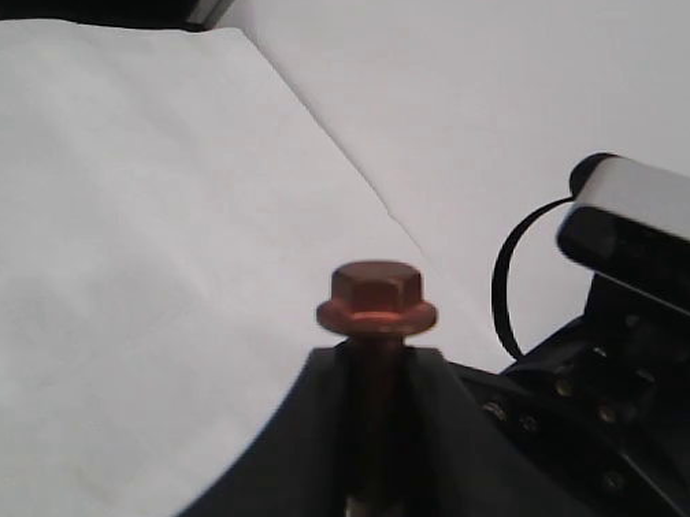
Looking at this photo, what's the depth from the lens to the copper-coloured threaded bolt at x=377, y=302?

0.108 meters

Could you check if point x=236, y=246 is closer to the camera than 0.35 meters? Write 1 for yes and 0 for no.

0

